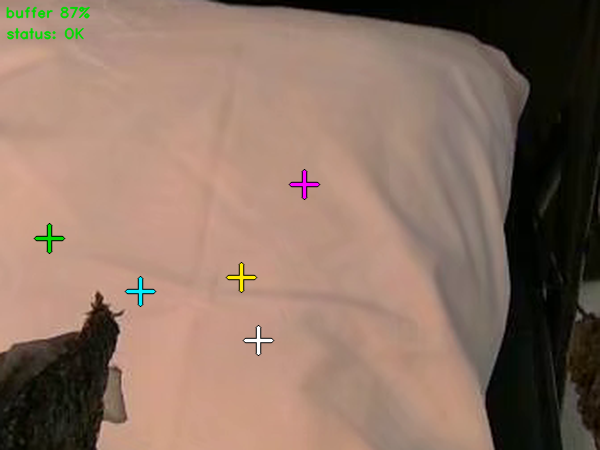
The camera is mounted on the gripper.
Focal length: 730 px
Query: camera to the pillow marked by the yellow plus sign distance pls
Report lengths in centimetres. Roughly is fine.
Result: The pillow marked by the yellow plus sign is at a depth of 28 centimetres.
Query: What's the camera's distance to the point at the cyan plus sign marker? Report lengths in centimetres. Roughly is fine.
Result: The range from the camera to the point at the cyan plus sign marker is 27 centimetres.
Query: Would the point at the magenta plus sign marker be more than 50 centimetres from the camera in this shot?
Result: Nope
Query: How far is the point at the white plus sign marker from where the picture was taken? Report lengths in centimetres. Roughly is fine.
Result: In camera coordinates, the point at the white plus sign marker has a depth of 26 centimetres.
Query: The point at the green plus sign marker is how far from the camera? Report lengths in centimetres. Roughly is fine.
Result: Seen from the camera, the point at the green plus sign marker lies at a depth of 28 centimetres.
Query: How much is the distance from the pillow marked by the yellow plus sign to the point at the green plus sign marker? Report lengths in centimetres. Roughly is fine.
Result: The distance from the pillow marked by the yellow plus sign to the point at the green plus sign marker is 8 centimetres.
